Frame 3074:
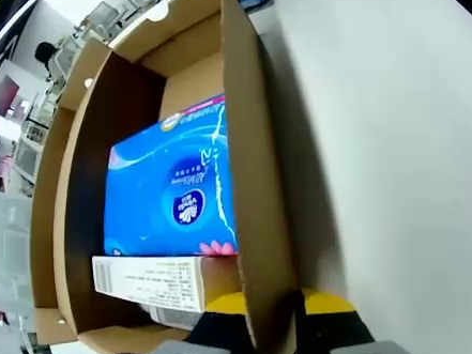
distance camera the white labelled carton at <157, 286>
11.1 cm

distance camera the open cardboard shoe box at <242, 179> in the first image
9.2 cm

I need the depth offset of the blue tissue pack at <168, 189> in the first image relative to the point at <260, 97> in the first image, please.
-3.4 cm

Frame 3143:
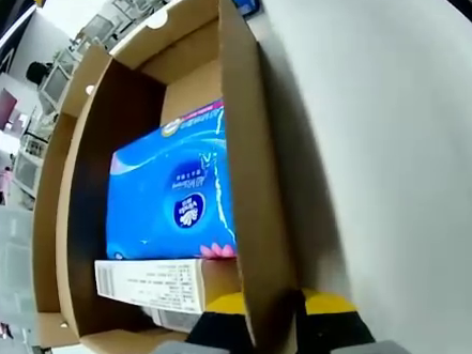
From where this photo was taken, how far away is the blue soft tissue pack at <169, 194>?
13.2 cm

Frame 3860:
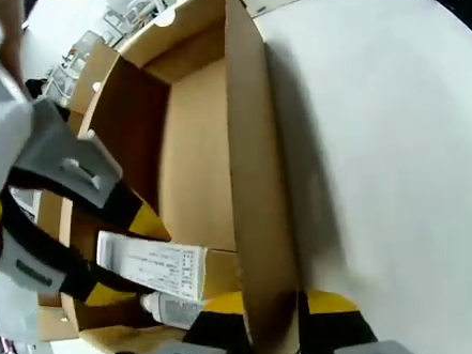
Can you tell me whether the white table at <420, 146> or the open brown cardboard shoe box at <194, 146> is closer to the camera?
the white table

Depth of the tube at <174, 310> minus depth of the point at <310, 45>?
-5.4 cm

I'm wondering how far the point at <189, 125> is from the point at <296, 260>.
17.2 cm

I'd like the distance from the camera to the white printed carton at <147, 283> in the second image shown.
11.6 cm

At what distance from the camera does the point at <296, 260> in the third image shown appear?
13.7 cm

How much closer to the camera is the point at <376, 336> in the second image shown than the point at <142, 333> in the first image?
3.9 cm

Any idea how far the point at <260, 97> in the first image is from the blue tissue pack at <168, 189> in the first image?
9.6 cm

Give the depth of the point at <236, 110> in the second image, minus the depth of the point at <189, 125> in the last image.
-12.1 cm

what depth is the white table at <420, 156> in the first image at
11.9 cm

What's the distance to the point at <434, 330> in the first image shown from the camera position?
7.9 cm

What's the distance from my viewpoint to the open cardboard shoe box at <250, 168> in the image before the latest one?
11.3 cm

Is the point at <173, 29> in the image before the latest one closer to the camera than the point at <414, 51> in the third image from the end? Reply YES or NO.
NO

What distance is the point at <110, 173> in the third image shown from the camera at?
11.2 cm

